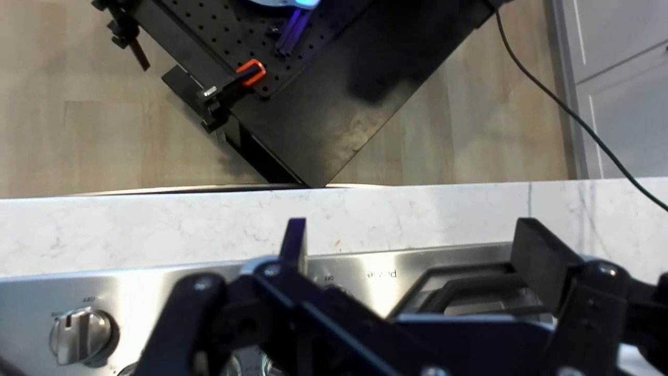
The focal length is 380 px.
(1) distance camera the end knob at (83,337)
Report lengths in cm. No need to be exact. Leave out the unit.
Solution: 31
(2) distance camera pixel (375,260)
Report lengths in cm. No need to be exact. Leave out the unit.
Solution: 41
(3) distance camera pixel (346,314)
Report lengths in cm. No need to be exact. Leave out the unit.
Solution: 9
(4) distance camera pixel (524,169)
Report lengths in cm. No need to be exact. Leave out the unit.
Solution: 168
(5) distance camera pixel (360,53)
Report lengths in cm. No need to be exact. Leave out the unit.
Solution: 63
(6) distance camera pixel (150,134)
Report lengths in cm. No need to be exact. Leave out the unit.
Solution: 128
